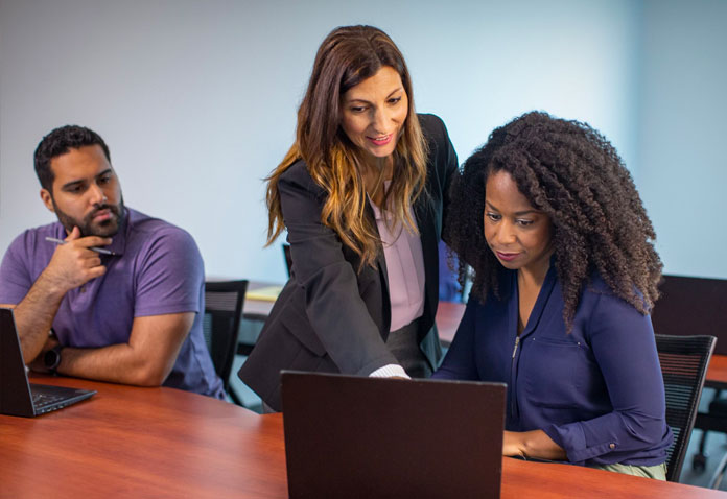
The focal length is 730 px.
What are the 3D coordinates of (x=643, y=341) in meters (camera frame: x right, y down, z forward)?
(0.53, 0.17, 1.38)

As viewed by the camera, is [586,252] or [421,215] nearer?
[586,252]

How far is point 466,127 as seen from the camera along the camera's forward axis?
16.5 feet

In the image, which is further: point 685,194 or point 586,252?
point 685,194

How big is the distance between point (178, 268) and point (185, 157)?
2.07 meters

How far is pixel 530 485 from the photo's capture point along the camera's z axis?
1225 millimetres

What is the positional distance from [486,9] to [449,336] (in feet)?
10.1

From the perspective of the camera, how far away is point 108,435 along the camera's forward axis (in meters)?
1.50

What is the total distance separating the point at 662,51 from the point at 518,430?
206 inches

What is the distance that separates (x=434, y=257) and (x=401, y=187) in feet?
0.68

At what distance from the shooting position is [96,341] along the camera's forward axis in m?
2.09

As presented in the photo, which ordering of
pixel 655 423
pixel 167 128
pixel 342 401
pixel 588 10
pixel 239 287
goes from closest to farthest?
pixel 342 401, pixel 655 423, pixel 239 287, pixel 167 128, pixel 588 10

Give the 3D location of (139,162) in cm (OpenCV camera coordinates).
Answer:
(-116, -45, 381)

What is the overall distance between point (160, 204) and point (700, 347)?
118 inches

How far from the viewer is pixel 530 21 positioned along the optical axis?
5.24 metres

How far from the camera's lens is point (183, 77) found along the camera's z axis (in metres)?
3.93

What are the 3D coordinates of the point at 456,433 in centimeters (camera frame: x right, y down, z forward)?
(13, 25, 100)

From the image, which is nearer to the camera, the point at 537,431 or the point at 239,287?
the point at 537,431

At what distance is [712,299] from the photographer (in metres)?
2.43

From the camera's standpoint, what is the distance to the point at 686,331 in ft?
8.05

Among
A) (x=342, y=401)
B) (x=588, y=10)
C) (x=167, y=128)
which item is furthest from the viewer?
(x=588, y=10)

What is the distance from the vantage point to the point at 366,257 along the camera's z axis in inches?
64.6

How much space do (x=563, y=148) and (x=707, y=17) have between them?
498cm
